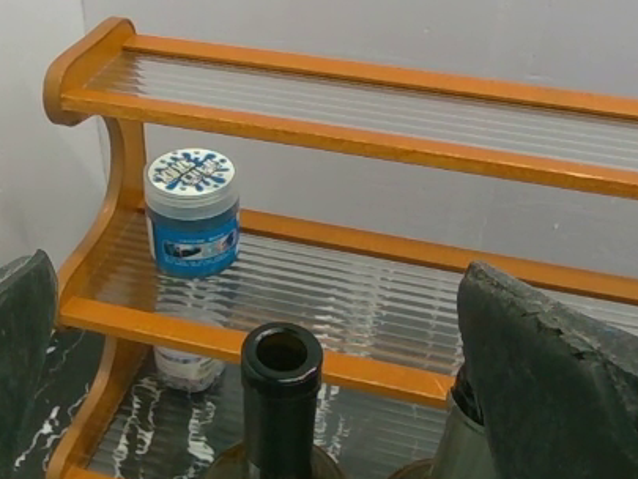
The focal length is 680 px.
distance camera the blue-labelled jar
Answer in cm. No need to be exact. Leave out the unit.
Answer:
46
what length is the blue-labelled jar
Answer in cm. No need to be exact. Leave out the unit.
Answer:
9
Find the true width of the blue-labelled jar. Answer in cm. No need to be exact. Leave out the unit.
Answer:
6
